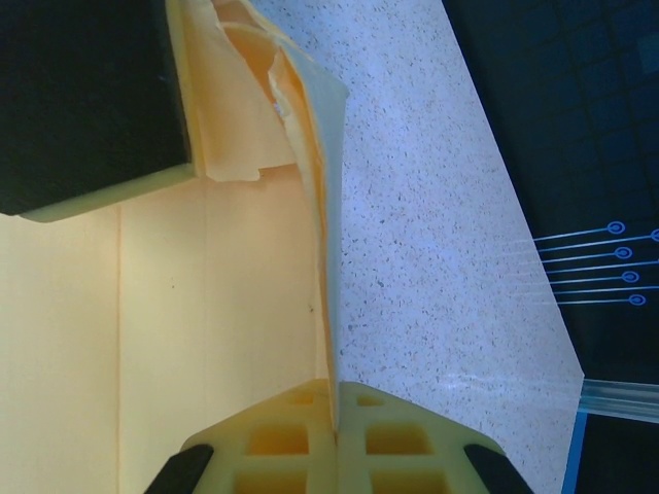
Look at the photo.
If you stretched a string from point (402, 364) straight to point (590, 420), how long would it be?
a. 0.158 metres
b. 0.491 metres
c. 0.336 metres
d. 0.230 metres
b
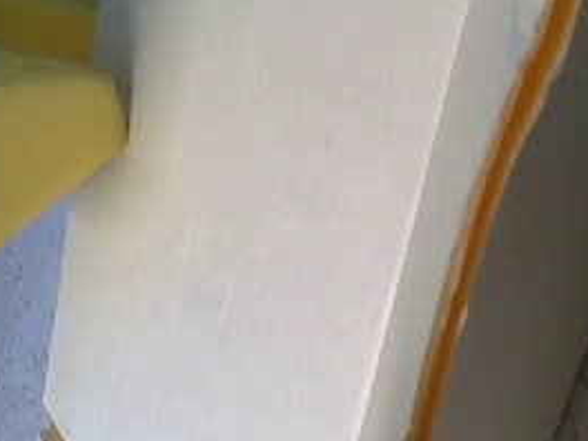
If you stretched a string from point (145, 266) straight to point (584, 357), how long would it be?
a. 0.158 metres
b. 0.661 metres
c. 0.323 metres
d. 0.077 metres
d
